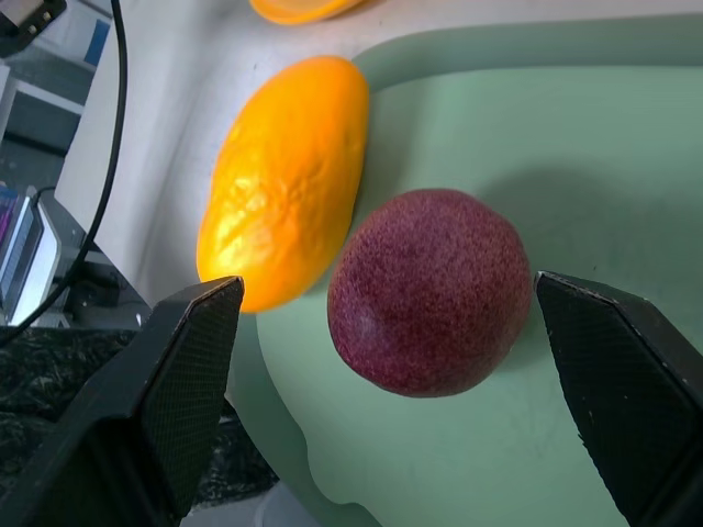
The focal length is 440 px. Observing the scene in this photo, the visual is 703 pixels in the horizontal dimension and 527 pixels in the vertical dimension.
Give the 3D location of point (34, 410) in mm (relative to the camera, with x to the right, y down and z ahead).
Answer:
(-494, 236, 682)

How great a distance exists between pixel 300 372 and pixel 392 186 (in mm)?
93

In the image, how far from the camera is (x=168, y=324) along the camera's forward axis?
0.070m

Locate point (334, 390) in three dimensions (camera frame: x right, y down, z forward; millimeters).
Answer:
(-5, 54, 183)

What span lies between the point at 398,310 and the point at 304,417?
104 mm

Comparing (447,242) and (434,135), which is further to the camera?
(434,135)

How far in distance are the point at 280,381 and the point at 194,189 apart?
168 millimetres

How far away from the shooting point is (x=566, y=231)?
0.437ft

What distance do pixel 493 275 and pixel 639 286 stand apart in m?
0.043

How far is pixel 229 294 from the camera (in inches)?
3.65

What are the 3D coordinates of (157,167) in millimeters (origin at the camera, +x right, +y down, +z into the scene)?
(-158, -79, 363)

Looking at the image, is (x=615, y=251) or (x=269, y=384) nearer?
(x=615, y=251)

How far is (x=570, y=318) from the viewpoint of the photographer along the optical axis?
0.280 ft

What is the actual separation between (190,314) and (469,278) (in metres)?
0.069

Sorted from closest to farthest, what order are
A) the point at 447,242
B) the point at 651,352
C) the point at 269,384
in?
the point at 651,352 < the point at 447,242 < the point at 269,384

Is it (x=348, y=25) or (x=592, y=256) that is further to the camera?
(x=348, y=25)

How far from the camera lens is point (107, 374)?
6.1cm

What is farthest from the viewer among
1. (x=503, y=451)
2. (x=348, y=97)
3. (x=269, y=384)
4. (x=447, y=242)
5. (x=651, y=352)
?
(x=269, y=384)

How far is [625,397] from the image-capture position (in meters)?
0.069

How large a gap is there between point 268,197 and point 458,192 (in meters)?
0.070

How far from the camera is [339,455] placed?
0.176 m

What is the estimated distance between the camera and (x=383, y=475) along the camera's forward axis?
162 millimetres

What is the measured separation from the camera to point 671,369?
0.199 ft
